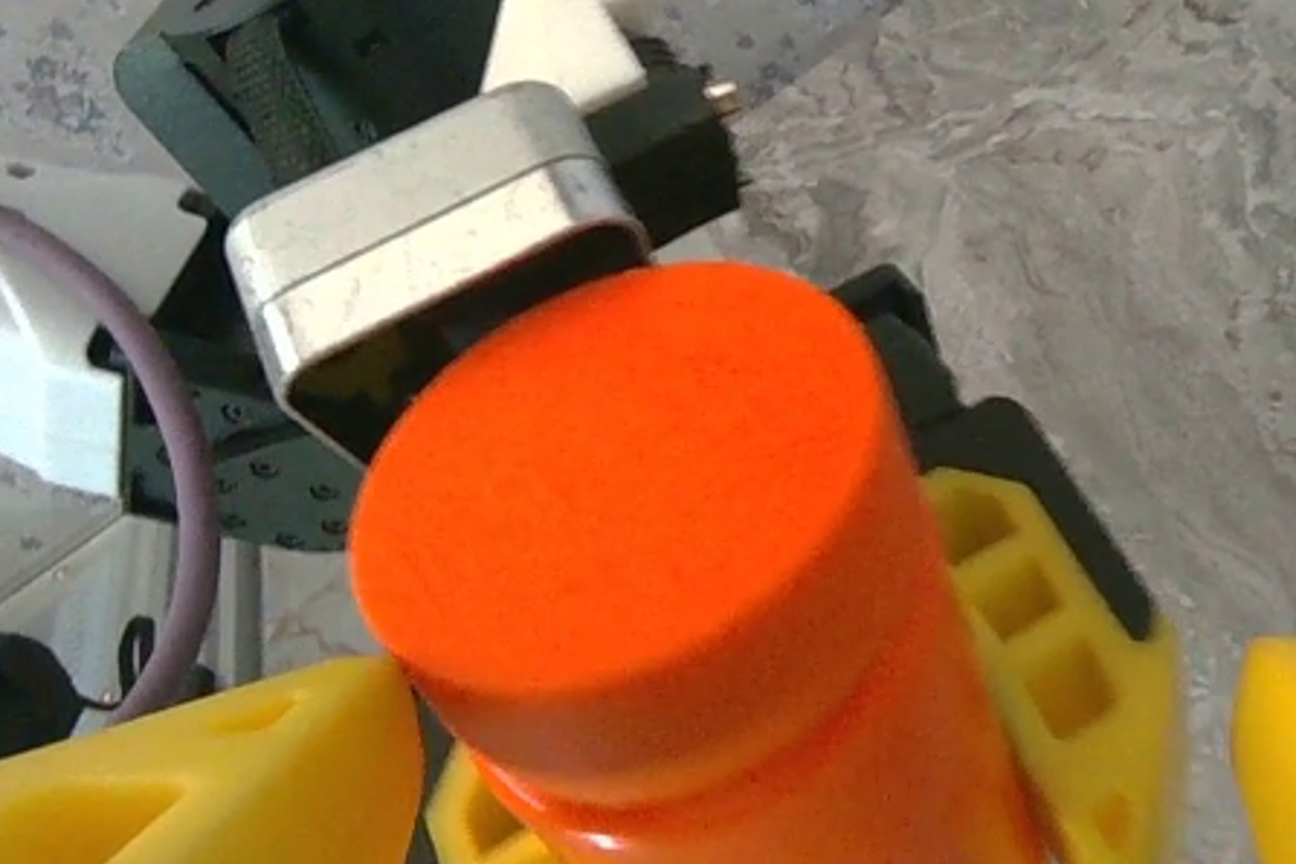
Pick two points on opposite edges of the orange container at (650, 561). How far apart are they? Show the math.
True size ≈ 4.2 cm
Edge pixels: (466, 744), (947, 581)
Size in pixels = √((947 − 466)² + (744 − 581)²) = 508 px
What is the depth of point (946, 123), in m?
0.63
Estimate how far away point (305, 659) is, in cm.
55.7
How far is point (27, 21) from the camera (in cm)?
60.5
